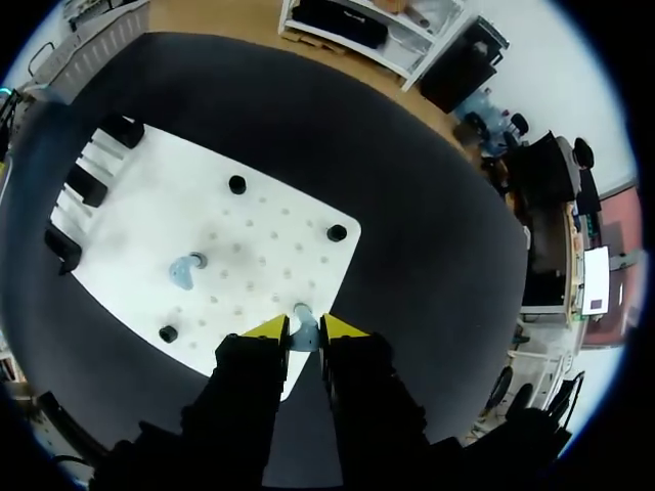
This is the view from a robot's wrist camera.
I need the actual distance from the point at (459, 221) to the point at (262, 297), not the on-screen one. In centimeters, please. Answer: 22.5
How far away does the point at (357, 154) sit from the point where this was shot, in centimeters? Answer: 19.0
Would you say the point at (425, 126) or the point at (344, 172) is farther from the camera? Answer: point at (425, 126)
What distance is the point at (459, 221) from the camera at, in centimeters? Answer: 21.2
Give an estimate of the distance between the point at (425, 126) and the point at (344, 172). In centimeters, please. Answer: 15.6
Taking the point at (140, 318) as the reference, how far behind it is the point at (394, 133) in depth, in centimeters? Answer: 9.0
